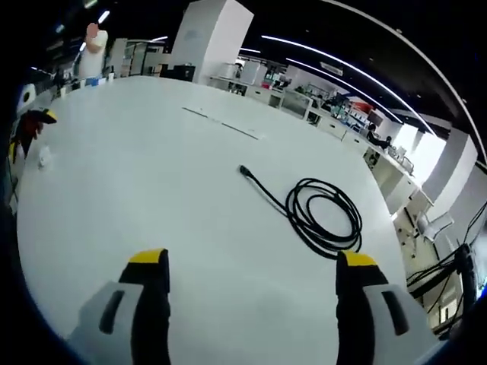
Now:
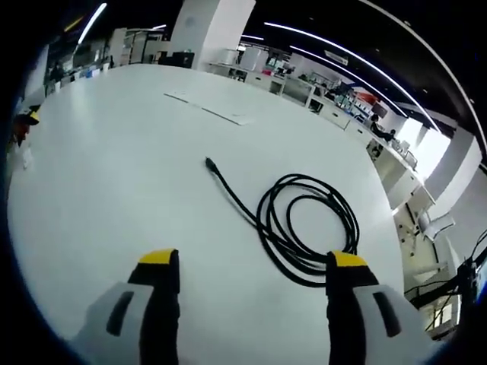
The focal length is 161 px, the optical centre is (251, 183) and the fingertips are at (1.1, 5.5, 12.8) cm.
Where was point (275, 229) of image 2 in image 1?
[301, 217]
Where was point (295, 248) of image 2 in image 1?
[318, 230]
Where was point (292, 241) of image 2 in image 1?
[315, 225]
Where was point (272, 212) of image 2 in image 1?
[297, 204]
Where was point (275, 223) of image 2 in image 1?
[300, 212]
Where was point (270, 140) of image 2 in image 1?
[282, 151]
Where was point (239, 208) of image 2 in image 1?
[272, 203]
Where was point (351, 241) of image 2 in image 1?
[356, 229]
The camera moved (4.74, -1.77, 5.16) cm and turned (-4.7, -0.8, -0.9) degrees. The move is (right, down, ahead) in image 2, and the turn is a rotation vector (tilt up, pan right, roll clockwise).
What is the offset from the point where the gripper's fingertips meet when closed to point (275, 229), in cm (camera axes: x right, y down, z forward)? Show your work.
In image 1: (301, 217)
Lens distortion: too large to triangulate
Estimated depth ~ 17.5 cm
Right of the camera ~ 2.7 cm
Down from the camera ~ 5.2 cm
From the fingertips = (right, down, depth) - fingertips = (2.7, 5.2, 17.5) - (1.1, 5.5, 12.8) = (1.6, -0.3, 4.7) cm
Would the fingertips close on that exact spot? no
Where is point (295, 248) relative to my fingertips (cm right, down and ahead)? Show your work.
In image 1: (318, 230)
Lens distortion: small
With the camera's turn undone = (318, 230) rotated by (4.7, 0.8, 0.9) degrees = (319, 217)
Shift in y = 217 - 248 = -31 px
Pixels from centre = 217 - 183 = 34 px
Depth = (focal length * move down - pixels from centre * move ahead) / shift = (161 * (-1.77) - 34 * 5.16) / (-31) = (-284.97 - 175.44) / (-31) = -460.41 / (-31) = 14.9 cm
Right of the camera ~ 4.4 cm
Down from the camera ~ 6.5 cm
From the fingertips = (right, down, depth) - fingertips = (4.4, 6.5, 14.9) - (1.1, 5.5, 12.8) = (3.3, 1.0, 2.1) cm
Would the fingertips close on that exact spot? no
